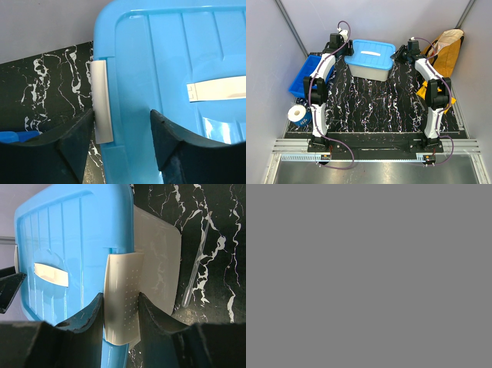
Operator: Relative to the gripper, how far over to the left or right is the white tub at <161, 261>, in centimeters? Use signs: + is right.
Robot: 5.4
